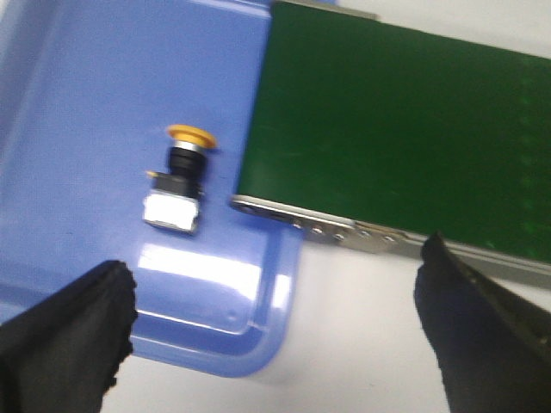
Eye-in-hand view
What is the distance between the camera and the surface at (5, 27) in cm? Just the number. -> 33.8
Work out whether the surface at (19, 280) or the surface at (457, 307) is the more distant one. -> surface at (19, 280)
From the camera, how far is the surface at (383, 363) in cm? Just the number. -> 31.1
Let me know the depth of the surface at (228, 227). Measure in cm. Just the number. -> 33.2
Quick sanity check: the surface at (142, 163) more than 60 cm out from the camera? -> no
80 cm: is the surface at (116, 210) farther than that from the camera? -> no
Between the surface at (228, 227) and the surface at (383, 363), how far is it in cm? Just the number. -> 15.3
